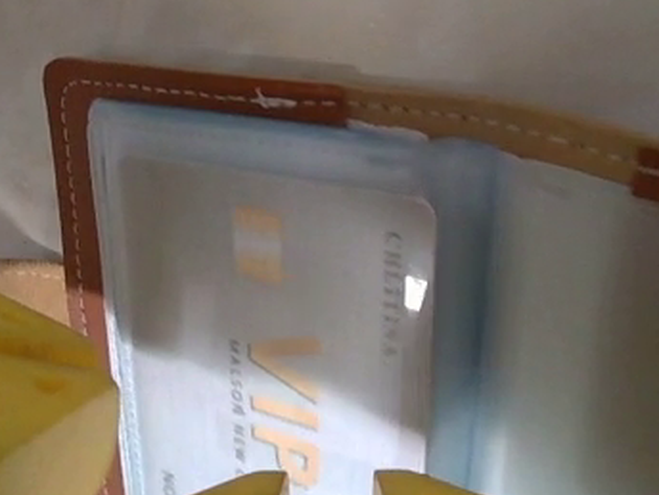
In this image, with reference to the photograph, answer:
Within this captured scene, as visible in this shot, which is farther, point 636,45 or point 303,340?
point 303,340

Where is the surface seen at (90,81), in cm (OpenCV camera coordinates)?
(-4.1, -2.8, 12.7)

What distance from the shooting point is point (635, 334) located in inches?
3.83

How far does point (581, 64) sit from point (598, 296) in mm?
30

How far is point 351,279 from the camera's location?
10.4cm

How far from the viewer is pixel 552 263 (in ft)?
0.329

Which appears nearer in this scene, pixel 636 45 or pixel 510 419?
pixel 636 45

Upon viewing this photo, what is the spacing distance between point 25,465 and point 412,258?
0.052m

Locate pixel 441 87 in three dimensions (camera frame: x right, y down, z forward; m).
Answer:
(0.015, -0.022, 0.102)

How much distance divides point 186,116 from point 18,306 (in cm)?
3.9

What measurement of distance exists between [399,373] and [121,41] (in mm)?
72

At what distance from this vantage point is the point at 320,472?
4.61 inches

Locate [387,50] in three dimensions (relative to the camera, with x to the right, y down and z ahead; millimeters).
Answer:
(8, -27, 104)

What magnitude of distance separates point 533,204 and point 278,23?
0.045 metres

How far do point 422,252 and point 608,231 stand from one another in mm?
24

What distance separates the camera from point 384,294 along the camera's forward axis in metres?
0.102

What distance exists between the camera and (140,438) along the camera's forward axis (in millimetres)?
140

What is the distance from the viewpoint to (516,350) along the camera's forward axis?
10.6 cm

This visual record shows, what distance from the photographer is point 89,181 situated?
0.433 ft

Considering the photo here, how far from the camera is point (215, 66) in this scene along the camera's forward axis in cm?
11.8
